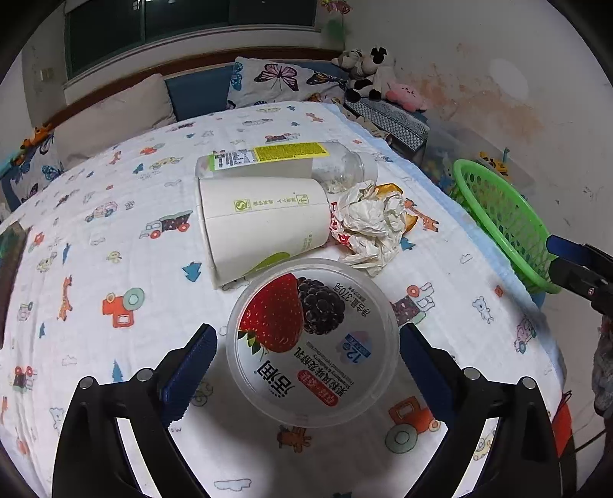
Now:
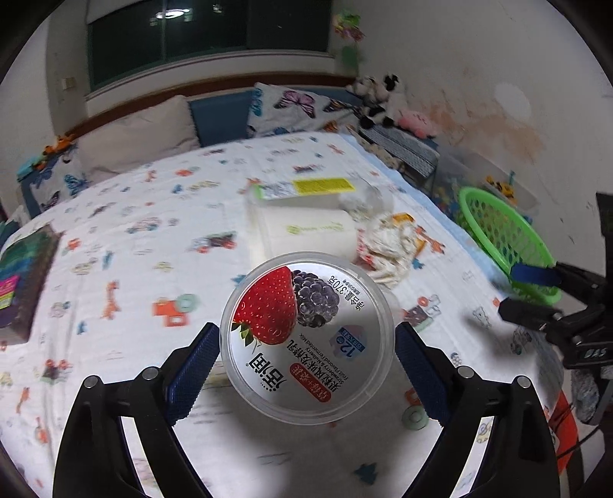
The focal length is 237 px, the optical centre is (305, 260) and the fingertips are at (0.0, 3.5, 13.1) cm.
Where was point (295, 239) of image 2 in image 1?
[245, 216]
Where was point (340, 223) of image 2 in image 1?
[306, 195]
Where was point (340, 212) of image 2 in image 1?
[309, 182]
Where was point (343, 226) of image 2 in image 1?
[310, 199]
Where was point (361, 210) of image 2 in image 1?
[339, 181]
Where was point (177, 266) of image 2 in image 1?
[128, 256]
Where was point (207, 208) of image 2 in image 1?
[165, 187]
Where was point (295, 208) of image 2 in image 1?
[250, 179]
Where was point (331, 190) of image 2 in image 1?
[298, 155]
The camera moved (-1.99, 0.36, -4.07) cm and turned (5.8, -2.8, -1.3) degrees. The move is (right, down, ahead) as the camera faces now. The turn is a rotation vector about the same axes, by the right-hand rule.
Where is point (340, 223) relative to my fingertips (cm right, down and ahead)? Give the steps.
In image 1: (306, 195)
Lens distortion: small
Corrected for the turn = (306, 195) rotated by (-5.8, 2.8, 1.3) degrees = (319, 220)
Parallax in x = 319 − 340 = -21 px
Pixels from centre = 319 − 305 = 14 px
Depth = (focal length × move right − pixels from centre × move ahead) ÷ parallax = (237 × (-1.99) − 14 × (-4.07)) ÷ (-21) = (-471.63 − (-56.98)) ÷ (-21) = -414.65 ÷ (-21) = 19.7 cm
Right of the camera = (x − centre x) × depth ÷ focal length = (340 − 305) × 19.7 ÷ 237 = 2.9 cm
Down from the camera = (y − centre y) × depth ÷ focal length = (223 − 260) × 19.7 ÷ 237 = -3.1 cm
Offset = (right, down, depth) − fingertips = (2.9, -3.1, 19.7) − (0.0, 3.5, 13.1) = (2.9, -6.6, 6.6) cm
Between the fingers? no
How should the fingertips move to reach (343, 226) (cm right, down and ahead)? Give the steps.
In image 1: (310, 199)
Lens distortion: small
Corrected for the turn = (310, 199) rotated by (-5.8, 2.8, 1.3) degrees = (322, 224)
Parallax in x = 322 − 343 = -21 px
Pixels from centre = 322 − 305 = 17 px
Depth = (focal length × move right − pixels from centre × move ahead) ÷ parallax = (237 × (-1.99) − 17 × (-4.07)) ÷ (-21) = (-471.63 − (-69.19)) ÷ (-21) = -402.44 ÷ (-21) = 19.2 cm
Right of the camera = (x − centre x) × depth ÷ focal length = (343 − 305) × 19.2 ÷ 237 = 3.1 cm
Down from the camera = (y − centre y) × depth ÷ focal length = (226 − 260) × 19.2 ÷ 237 = -2.8 cm
Offset = (right, down, depth) − fingertips = (3.1, -2.8, 19.2) − (0.0, 3.5, 13.1) = (3.1, -6.3, 6.1) cm
Between the fingers? no
